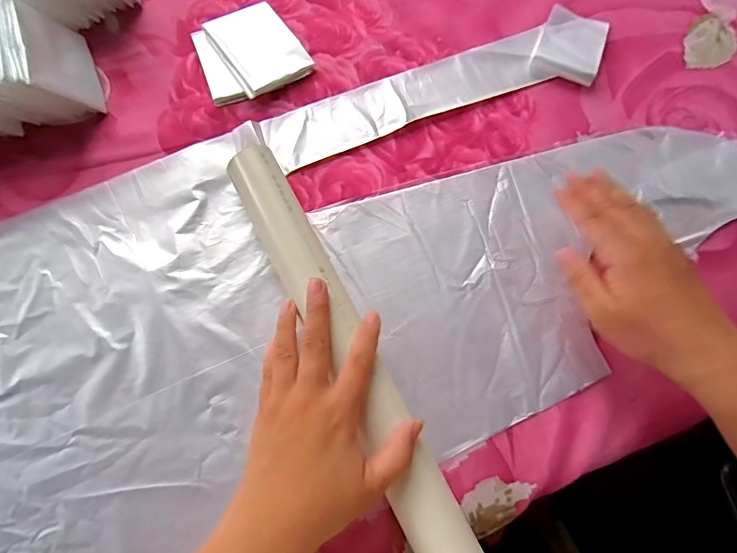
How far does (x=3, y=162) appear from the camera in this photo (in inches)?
14.43

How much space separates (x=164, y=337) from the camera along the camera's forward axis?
1.098ft

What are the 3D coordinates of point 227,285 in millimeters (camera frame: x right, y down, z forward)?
(-111, 7, 352)

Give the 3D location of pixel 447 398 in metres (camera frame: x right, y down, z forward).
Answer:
(0.057, 0.090, 0.339)

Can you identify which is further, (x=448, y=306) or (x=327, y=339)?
(x=448, y=306)

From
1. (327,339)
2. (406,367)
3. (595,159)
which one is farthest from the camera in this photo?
(595,159)

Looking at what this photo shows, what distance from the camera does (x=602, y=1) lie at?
17.54 inches

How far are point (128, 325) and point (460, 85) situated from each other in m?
0.34

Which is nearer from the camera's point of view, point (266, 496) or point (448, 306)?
point (266, 496)

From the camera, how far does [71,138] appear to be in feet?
1.23

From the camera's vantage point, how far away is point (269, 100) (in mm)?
397

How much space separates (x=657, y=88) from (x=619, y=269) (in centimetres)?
23.1

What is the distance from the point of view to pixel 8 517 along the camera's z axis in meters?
0.29

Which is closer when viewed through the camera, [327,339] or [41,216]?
[327,339]

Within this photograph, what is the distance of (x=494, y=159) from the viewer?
1.298 ft

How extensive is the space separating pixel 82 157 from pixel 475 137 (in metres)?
0.33

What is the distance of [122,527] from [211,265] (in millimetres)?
192

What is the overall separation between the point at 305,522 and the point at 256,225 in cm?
20.5

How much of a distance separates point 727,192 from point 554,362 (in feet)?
0.68

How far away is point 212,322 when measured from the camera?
341 mm

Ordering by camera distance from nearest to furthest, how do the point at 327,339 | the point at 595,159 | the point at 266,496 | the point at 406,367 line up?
the point at 266,496
the point at 327,339
the point at 406,367
the point at 595,159

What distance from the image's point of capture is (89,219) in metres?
0.36

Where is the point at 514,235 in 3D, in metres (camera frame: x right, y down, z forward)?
(0.117, -0.033, 0.377)
